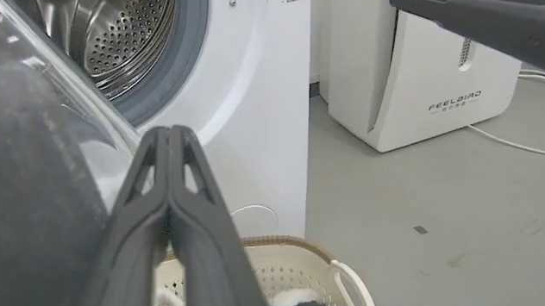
- depth reading for point (467, 4): 25.5 cm.
- camera-to-point (342, 194) distance: 90.8 cm.
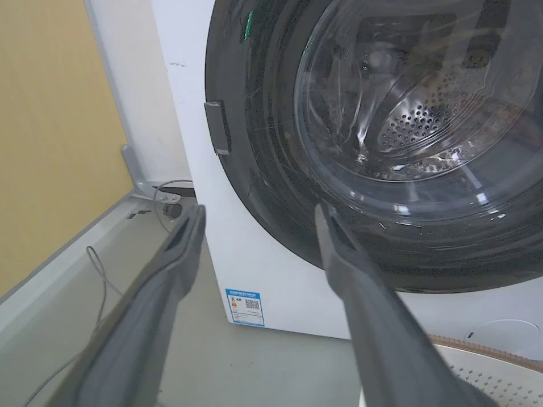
- depth reading for point (257, 43): 27.0 cm.
- camera-to-side latch located at (218, 127) distance: 30.9 cm.
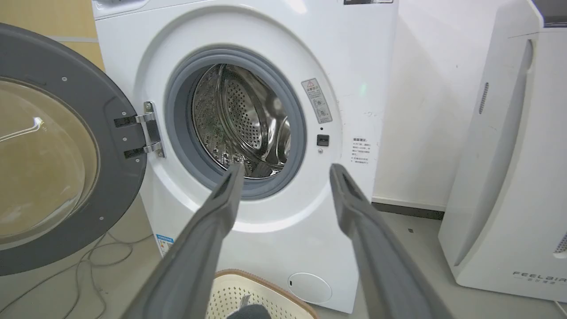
- depth reading for the white FEELAIR appliance located at (509, 177): 45.6 cm.
- camera-to-point (282, 52) distance: 36.8 cm.
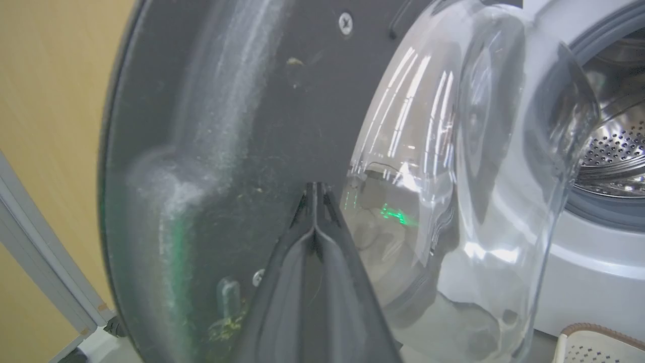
- depth reading for point (541, 343): 48.6 cm.
- camera-to-point (584, 332) distance: 38.1 cm.
